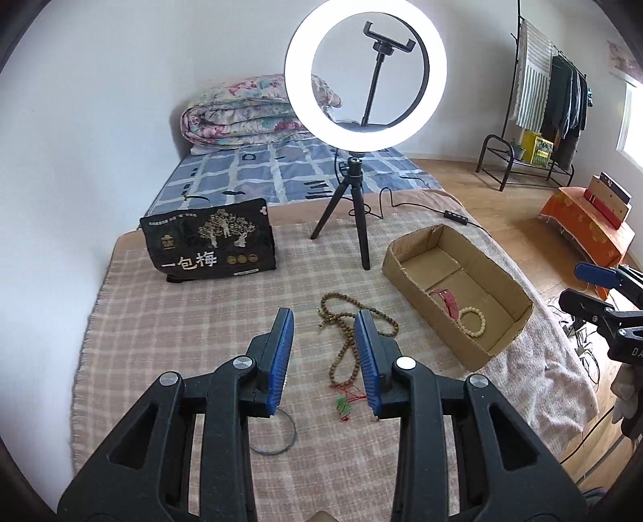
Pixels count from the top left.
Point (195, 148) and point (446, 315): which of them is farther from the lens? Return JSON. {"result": "point (195, 148)"}
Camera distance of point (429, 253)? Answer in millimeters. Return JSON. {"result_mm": 484}
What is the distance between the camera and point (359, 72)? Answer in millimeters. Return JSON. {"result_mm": 1308}
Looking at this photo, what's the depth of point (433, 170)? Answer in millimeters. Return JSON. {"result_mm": 1669}
